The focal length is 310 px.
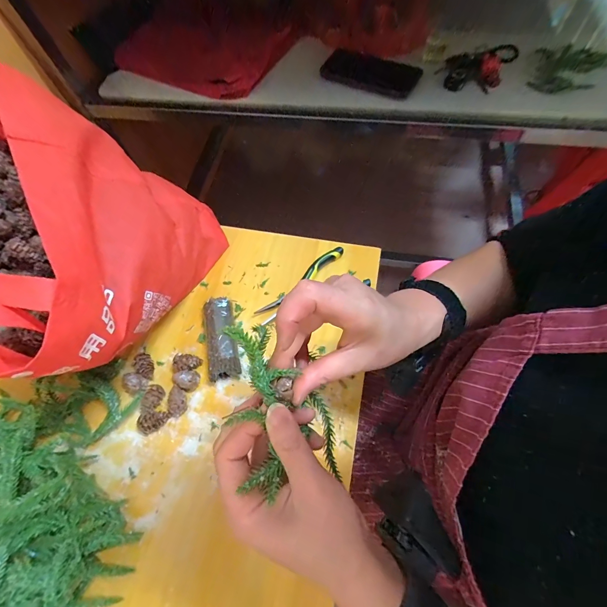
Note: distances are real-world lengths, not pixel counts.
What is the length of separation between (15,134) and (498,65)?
72.2cm

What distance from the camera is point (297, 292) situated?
17.2cm

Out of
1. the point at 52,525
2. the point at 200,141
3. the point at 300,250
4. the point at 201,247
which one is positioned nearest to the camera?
the point at 52,525

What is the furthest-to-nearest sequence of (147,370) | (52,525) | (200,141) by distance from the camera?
(200,141)
(147,370)
(52,525)

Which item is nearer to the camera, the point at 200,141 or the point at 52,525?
the point at 52,525

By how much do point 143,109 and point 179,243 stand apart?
39.5 cm

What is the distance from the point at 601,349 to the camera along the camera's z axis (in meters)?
0.175

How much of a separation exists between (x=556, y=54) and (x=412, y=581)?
2.725 feet

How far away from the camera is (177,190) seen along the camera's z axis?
43.8cm

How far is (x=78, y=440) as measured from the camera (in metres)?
0.375

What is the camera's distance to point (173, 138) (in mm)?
643

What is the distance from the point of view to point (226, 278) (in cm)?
46.4

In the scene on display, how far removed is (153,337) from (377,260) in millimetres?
346

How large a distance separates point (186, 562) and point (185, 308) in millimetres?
296

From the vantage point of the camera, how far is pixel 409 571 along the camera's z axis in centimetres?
20.3

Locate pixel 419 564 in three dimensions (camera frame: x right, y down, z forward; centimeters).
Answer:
(7.7, 17.5, 20.7)

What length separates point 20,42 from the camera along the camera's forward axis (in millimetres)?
520

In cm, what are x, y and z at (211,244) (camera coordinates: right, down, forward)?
(-13.6, -8.7, 45.7)

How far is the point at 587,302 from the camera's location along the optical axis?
1.029 feet

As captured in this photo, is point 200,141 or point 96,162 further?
point 200,141

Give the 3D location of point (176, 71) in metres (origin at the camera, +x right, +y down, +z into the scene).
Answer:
(-0.242, -0.442, 0.589)

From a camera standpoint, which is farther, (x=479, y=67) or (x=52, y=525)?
(x=479, y=67)

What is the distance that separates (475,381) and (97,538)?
0.392m
